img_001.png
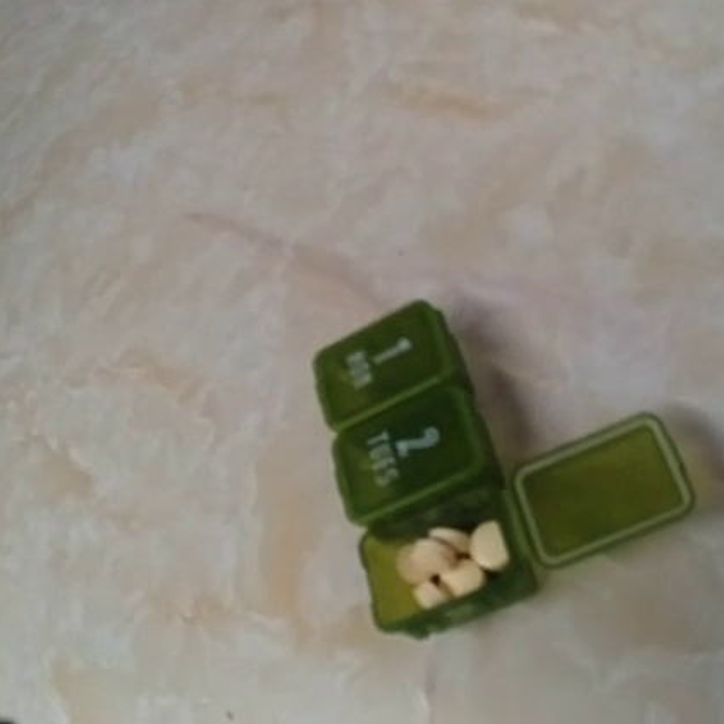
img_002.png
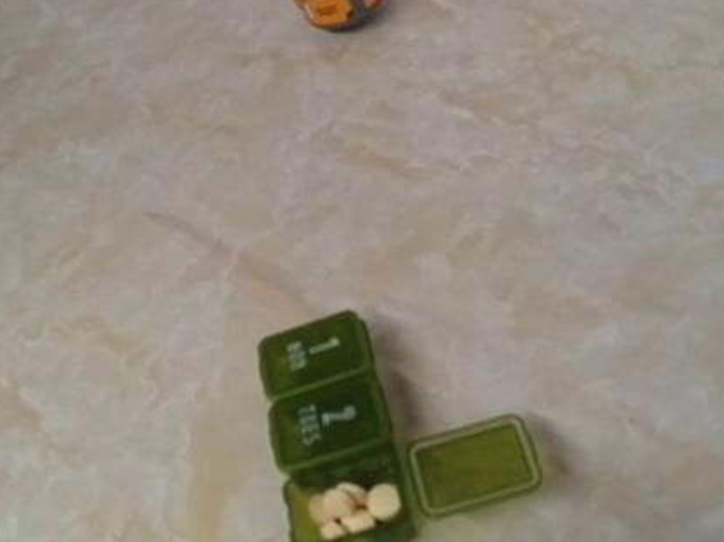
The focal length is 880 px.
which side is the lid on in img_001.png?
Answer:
right
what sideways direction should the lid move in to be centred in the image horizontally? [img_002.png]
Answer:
left
